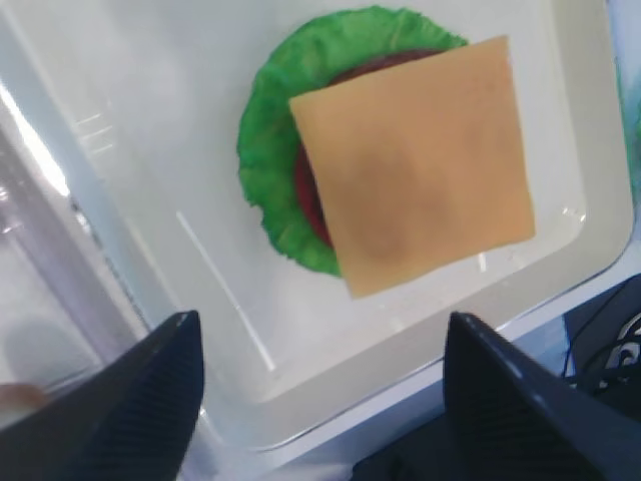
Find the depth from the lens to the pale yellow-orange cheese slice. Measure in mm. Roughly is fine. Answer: about 184 mm
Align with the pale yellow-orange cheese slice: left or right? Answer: right
